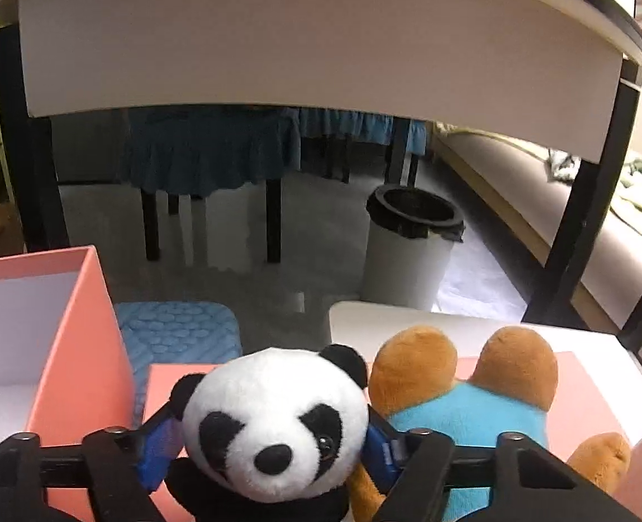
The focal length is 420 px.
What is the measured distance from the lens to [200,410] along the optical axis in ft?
0.330

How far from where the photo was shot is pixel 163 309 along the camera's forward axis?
325mm

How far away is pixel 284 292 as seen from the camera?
3.565ft

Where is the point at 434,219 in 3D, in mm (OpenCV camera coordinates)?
(271, -101, 972)

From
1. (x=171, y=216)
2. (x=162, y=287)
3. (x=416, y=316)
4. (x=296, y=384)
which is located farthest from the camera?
(x=171, y=216)

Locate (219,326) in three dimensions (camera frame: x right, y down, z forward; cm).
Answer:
(-7.9, 5.0, 31.7)

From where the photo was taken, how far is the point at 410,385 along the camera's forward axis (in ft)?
0.579

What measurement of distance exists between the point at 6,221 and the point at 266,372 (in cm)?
65.7

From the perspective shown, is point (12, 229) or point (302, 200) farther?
point (302, 200)

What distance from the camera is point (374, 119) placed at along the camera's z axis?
62.88 inches

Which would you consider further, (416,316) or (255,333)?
(255,333)

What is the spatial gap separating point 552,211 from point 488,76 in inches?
31.89

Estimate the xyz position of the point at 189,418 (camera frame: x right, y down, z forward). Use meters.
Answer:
(-0.035, 0.042, 0.103)

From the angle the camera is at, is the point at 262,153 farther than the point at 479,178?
No

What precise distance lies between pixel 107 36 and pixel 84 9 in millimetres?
40

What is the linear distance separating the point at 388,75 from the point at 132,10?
0.243 meters

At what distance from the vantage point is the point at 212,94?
0.368m

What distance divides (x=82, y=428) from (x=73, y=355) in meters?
0.030

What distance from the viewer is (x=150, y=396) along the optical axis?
8.23 inches

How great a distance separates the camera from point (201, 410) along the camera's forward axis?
100 millimetres

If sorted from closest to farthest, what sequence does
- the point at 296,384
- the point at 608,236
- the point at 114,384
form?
the point at 296,384, the point at 114,384, the point at 608,236

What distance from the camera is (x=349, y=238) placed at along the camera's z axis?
1.351 metres

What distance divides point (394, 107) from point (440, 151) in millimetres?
1545
